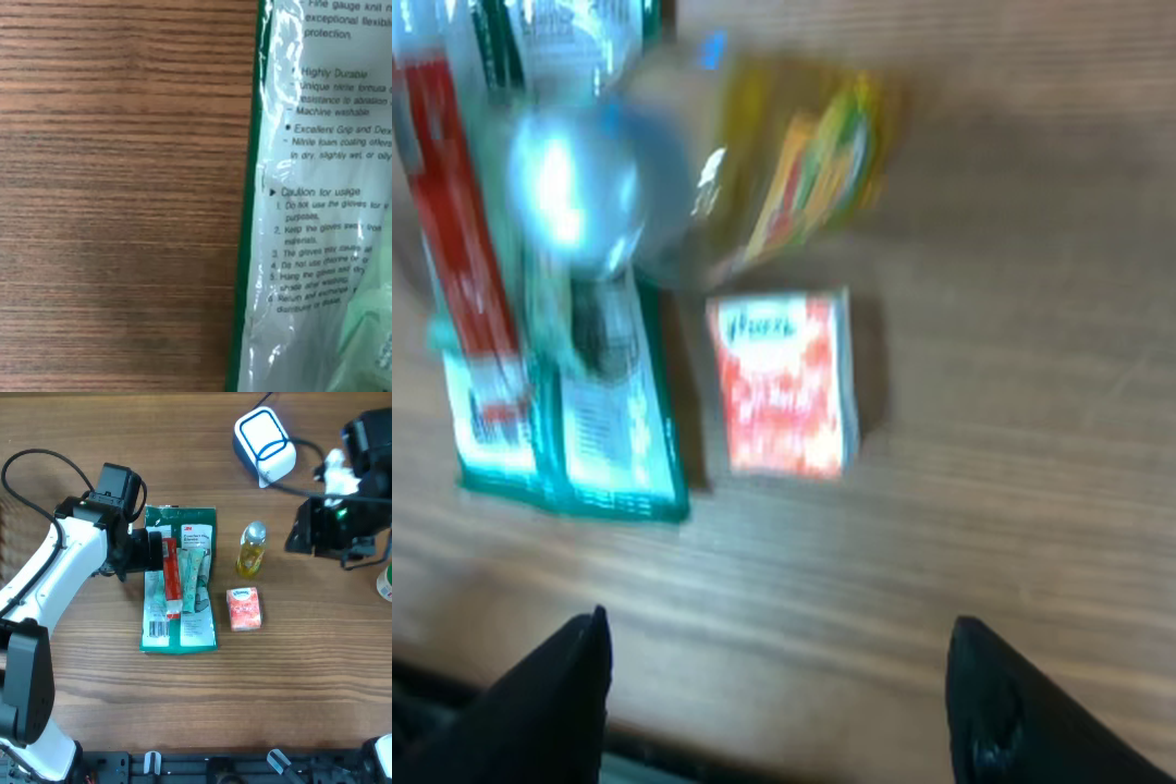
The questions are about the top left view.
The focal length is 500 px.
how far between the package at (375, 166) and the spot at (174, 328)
0.082m.

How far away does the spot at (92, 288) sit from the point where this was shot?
0.160m.

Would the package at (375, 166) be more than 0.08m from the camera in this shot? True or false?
True.

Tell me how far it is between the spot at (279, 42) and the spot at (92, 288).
0.094m.

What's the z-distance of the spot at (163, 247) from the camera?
0.157m.

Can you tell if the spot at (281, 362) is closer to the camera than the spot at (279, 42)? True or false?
False.

